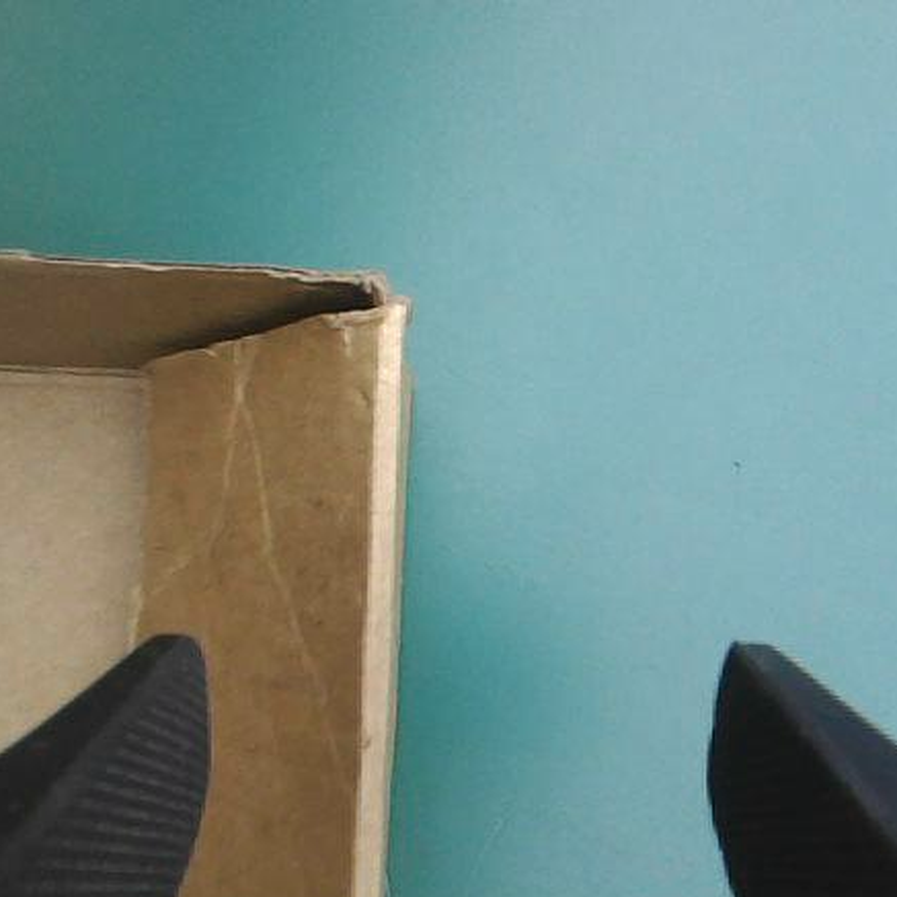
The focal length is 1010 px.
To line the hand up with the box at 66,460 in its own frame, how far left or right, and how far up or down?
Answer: 11.4 cm to the left / 3.6 cm down
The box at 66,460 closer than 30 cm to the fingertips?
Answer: yes
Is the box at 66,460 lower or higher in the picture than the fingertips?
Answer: higher
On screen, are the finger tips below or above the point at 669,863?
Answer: above
